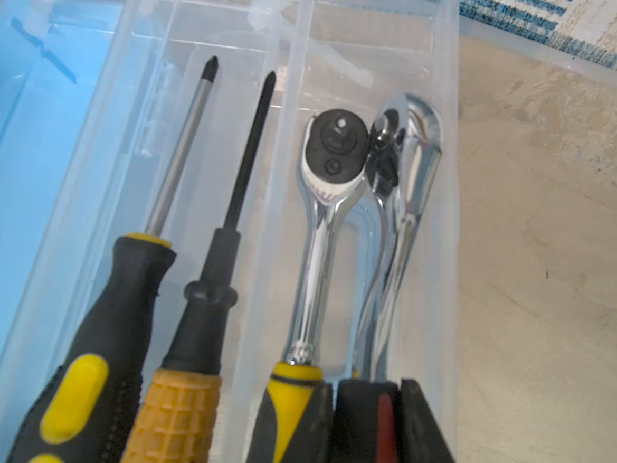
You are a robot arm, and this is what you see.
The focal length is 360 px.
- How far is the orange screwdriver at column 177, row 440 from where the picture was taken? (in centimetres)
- 10.5 centimetres from the camera.
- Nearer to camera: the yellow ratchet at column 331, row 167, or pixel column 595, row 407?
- Should be the yellow ratchet at column 331, row 167.
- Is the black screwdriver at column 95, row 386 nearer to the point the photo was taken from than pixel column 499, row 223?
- Yes
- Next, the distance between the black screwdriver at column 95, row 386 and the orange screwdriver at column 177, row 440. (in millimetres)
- Roughly 26 millimetres in a straight line.
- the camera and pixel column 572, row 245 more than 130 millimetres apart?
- Yes
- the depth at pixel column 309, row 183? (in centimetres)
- Looks like 12.5 centimetres.
